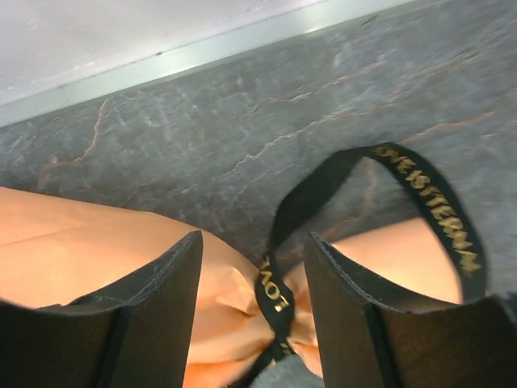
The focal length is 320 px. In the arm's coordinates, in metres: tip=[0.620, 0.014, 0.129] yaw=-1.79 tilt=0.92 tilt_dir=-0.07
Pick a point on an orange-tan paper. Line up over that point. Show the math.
Orange-tan paper: at (65, 248)
Going straight down, the gripper lands at: (279, 225)
Error right in the image ≈ -0.133 m
Error up in the image ≈ -0.012 m
Image right, in the arm's axes = (cos(yaw), sin(yaw)) = (cos(-1.79), sin(-1.79)) = (-0.217, -0.976)
Image up, in the arm's axes = (-sin(yaw), cos(yaw)) = (0.976, -0.217)
Move = error right × image right + error up × image up = -0.133 × (-0.217, -0.976) + (-0.012) × (0.976, -0.217) = (0.017, 0.132) m
New position = tip + move = (0.620, 0.014) + (0.017, 0.132) = (0.637, 0.146) m
Length of the move = √(0.017² + 0.132²) = 0.133 m
Already lined up (within 0.02 m)? 0.133 ≥ 0.02, so no
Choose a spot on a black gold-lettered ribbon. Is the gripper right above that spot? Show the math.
Black gold-lettered ribbon: at (418, 178)
Going straight down, the gripper lands at: (279, 225)
Error right in the image ≈ 0.102 m
Error up in the image ≈ 0.035 m
Image right, in the arm's axes = (cos(yaw), sin(yaw)) = (cos(-1.79), sin(-1.79)) = (-0.217, -0.976)
Image up, in the arm's axes = (-sin(yaw), cos(yaw)) = (0.976, -0.217)
Move = error right × image right + error up × image up = 0.102 × (-0.217, -0.976) + 0.035 × (0.976, -0.217) = (0.012, -0.107) m
New position = tip + move = (0.620, 0.014) + (0.012, -0.107) = (0.632, -0.093) m
Length of the move = √(0.012² + (-0.107)²) = 0.108 m
Lined up (within 0.02 m)? 0.108 ≥ 0.02, so no
